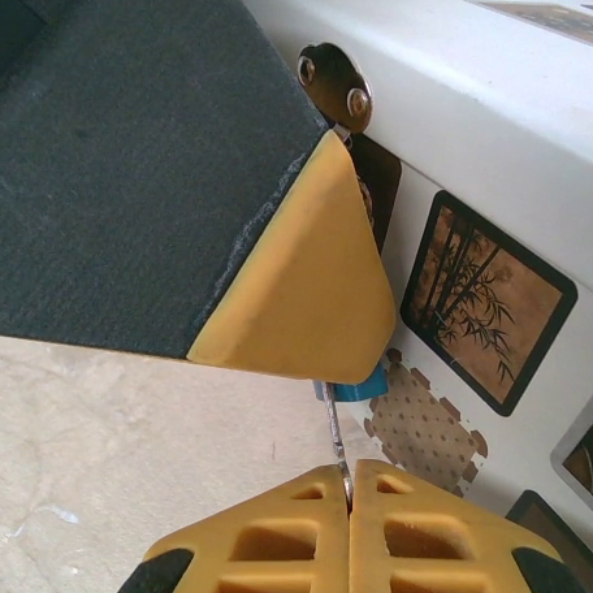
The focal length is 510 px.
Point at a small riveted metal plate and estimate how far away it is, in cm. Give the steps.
Location: (336, 82)
Opposite edges: (306, 46), (366, 127)
Apparent size = √((366 − 306)² + (127 − 46)²) = 101 px
True size ≈ 1.8 cm
Distance = focal length × true size ÷ apparent size = 510 × 1.8 ÷ 101 = 9.1 cm
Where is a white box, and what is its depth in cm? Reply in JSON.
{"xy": [561, 139], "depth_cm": 6.0}
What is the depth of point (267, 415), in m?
0.209
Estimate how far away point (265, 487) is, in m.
0.192
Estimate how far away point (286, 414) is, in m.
0.208
